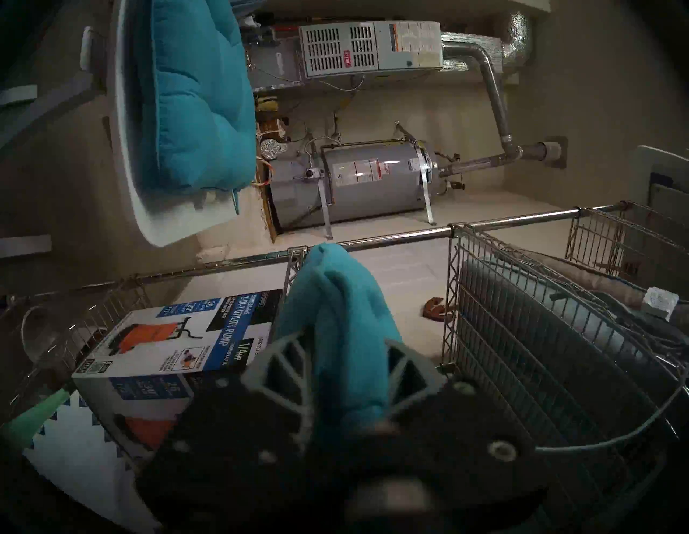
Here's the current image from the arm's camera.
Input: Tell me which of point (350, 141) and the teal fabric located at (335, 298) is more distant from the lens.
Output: From the camera's viewpoint, the farther of point (350, 141) and the teal fabric located at (335, 298) is point (350, 141).
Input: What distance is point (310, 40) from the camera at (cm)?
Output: Seen from the camera, point (310, 40) lies at a depth of 155.5 cm.
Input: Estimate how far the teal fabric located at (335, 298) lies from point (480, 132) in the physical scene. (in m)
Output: Taking depth into account, point (480, 132) and the teal fabric located at (335, 298) are 3.244 m apart.
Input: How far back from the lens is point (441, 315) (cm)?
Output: From the viewpoint of this photo, point (441, 315) is 105.2 cm away.
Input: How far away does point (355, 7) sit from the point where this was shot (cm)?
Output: The camera is separated from point (355, 7) by 175.0 cm.
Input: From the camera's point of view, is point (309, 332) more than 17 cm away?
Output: no
